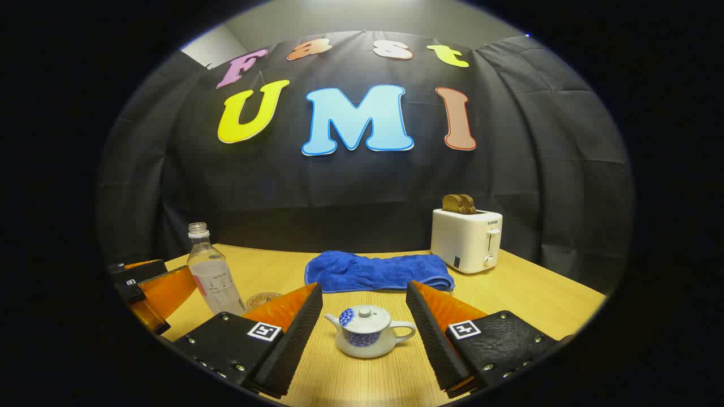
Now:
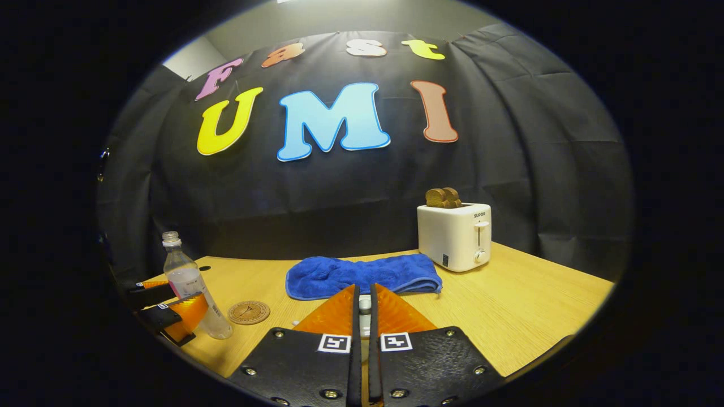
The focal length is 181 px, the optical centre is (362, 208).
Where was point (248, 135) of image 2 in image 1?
[272, 127]
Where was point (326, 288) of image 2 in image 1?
[345, 281]
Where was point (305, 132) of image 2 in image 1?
[331, 129]
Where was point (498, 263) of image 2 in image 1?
[503, 268]
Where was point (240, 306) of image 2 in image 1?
[258, 297]
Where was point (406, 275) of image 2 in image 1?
[422, 273]
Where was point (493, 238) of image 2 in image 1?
[501, 245]
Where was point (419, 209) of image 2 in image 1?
[435, 212]
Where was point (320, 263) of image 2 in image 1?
[339, 257]
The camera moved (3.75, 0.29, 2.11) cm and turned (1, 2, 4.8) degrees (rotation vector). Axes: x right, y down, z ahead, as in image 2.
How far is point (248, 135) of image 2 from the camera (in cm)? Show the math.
Same point in image 1: (272, 127)
Lens distortion: too large to triangulate
Depth by eye ≈ 49.0 cm
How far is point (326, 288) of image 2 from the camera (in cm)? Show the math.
Same point in image 1: (345, 281)
Lens distortion: too large to triangulate
Depth by eye ≈ 31.3 cm
